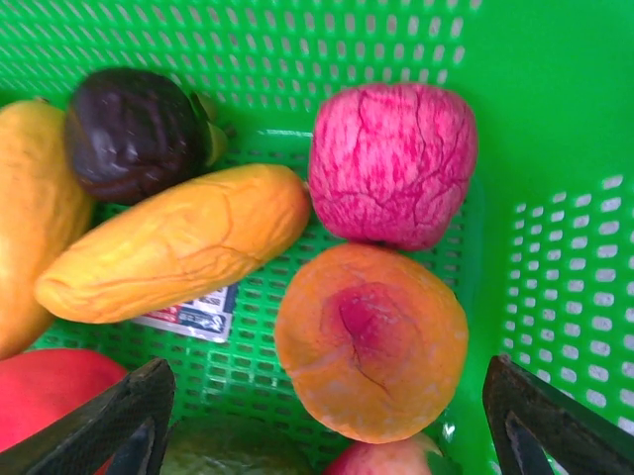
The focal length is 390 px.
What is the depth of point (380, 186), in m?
0.136
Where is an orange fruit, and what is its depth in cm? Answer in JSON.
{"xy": [371, 341], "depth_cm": 11.9}
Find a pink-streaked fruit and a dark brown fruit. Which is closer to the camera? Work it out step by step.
Pink-streaked fruit: at (391, 163), depth: about 13.4 cm
Dark brown fruit: at (134, 129), depth: about 15.6 cm
Comparison: 13.4 < 15.6
Closer: pink-streaked fruit
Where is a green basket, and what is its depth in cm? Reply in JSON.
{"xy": [555, 148], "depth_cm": 14.0}
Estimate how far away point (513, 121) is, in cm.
15.0
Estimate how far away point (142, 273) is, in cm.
15.4
